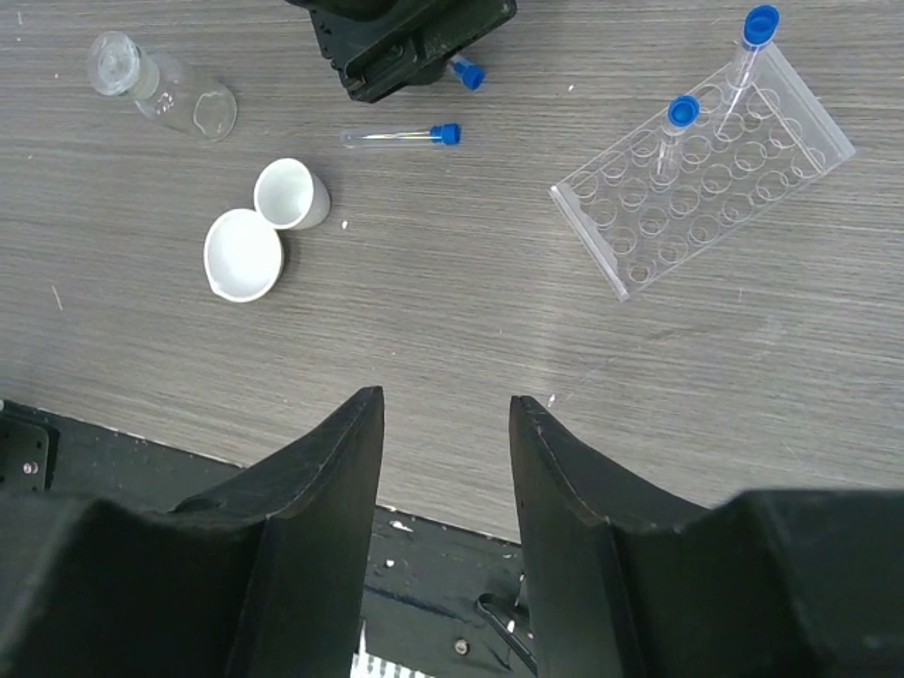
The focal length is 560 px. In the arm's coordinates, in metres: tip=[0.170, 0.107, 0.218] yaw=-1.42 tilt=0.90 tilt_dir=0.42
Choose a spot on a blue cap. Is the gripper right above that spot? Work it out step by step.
Blue cap: at (447, 134)
Going straight down, the gripper lands at: (552, 364)
Error right in the image ≈ -0.067 m
Error up in the image ≈ 0.145 m
Image right, in the arm's axes = (cos(yaw), sin(yaw)) = (cos(-1.42), sin(-1.42)) = (0.150, -0.989)
Image up, in the arm's axes = (-sin(yaw), cos(yaw)) = (0.989, 0.150)
Move = error right × image right + error up × image up = -0.067 × (0.150, -0.989) + 0.145 × (0.989, 0.150) = (0.133, 0.088) m
New position = tip + move = (0.170, 0.107) + (0.133, 0.088) = (0.303, 0.195) m
Distance to move = √(0.133² + 0.088²) = 0.159 m
Lined up (within 0.02 m)? 0.159 ≥ 0.02, so no
